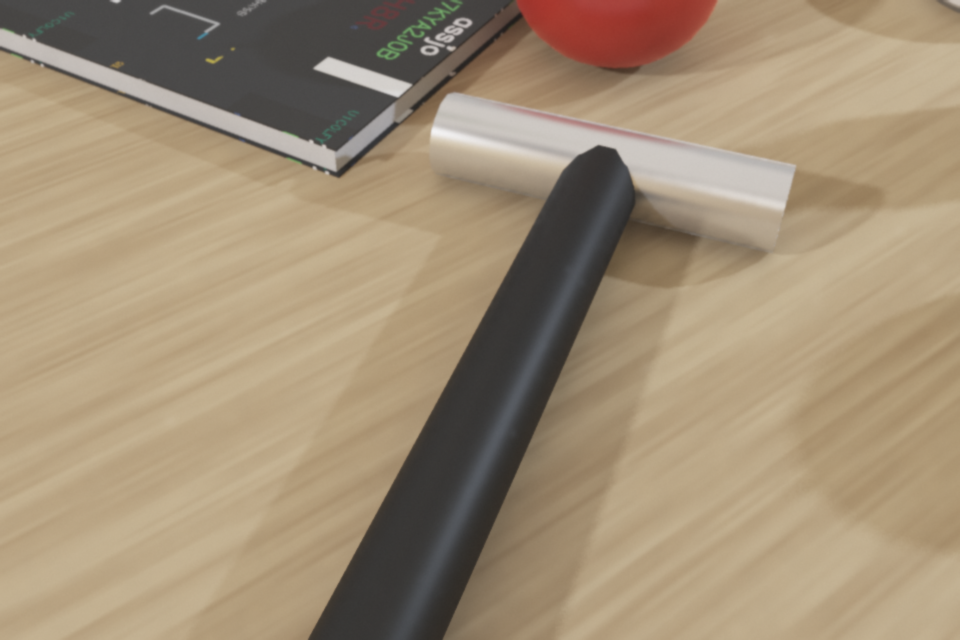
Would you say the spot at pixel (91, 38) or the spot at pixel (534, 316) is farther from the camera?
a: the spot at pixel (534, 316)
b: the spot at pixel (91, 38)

b

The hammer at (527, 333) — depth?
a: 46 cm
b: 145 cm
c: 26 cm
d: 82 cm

c

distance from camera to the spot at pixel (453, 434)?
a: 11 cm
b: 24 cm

b

